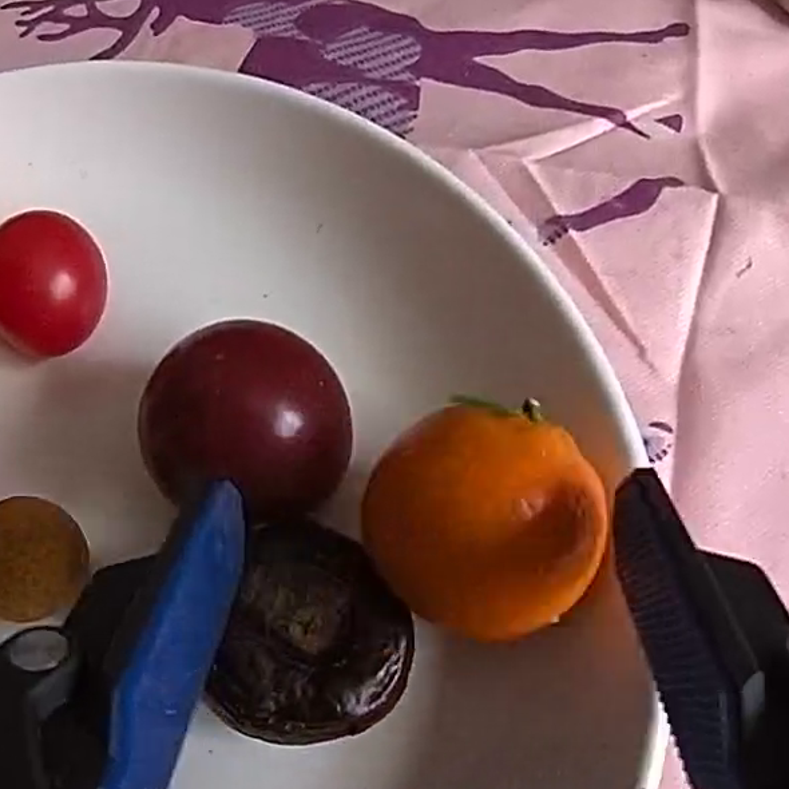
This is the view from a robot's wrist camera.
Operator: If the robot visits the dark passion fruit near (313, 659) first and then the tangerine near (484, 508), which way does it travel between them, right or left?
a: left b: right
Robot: b
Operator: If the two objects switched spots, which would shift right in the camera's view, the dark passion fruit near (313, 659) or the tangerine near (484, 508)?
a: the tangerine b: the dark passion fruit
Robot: b
